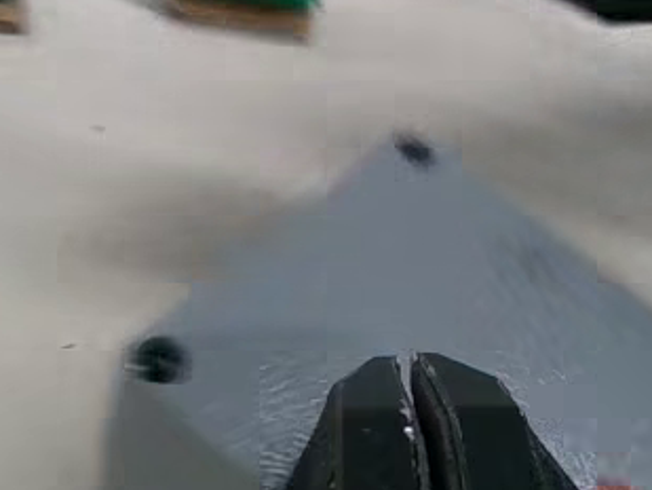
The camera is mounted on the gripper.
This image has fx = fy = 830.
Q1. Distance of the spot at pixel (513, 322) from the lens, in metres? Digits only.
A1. 0.128

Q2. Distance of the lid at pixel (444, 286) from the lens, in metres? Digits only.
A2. 0.133

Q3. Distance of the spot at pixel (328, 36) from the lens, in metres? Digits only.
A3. 0.275

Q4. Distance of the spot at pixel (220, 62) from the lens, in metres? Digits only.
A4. 0.247

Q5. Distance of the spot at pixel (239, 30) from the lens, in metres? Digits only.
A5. 0.261

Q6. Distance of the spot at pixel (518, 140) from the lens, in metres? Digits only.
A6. 0.267

